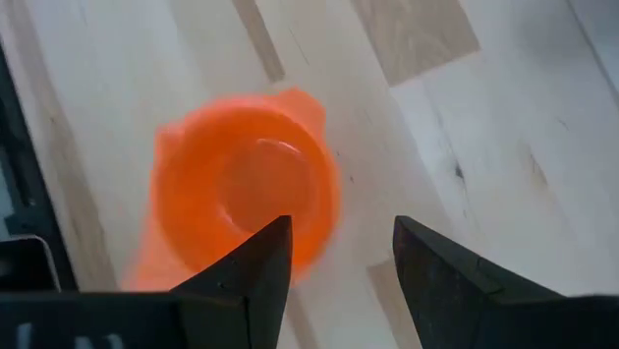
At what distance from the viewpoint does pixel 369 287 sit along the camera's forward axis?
5.59 inches

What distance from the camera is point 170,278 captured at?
154 mm

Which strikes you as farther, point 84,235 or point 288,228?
point 84,235

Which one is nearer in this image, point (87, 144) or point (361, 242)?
point (361, 242)

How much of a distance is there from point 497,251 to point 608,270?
4.5cm

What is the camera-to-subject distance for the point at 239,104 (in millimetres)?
121

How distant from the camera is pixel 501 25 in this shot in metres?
0.144

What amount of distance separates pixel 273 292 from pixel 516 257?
0.114 metres

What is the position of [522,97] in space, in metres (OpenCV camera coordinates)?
(0.095, -0.034, 0.140)

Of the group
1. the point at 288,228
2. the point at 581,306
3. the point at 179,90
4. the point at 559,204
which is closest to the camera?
the point at 581,306

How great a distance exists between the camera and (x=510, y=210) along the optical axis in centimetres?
13.7

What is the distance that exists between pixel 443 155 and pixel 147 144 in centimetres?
14.3

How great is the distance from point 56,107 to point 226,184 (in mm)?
106

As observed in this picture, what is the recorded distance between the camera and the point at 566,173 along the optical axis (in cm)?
13.5

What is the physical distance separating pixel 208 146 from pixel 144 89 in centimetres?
6.1

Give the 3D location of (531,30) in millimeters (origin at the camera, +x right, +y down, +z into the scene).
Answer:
(101, -65, 142)

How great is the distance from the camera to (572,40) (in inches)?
5.48

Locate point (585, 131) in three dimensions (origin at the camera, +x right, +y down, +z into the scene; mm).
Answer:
(120, -19, 136)

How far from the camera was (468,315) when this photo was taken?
0.063 m

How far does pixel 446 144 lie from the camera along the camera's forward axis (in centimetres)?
14.3

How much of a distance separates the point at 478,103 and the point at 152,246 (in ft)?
0.552

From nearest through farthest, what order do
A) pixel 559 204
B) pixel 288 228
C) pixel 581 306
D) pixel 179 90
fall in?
pixel 581 306 < pixel 288 228 < pixel 559 204 < pixel 179 90

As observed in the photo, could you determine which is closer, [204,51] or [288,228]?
[288,228]
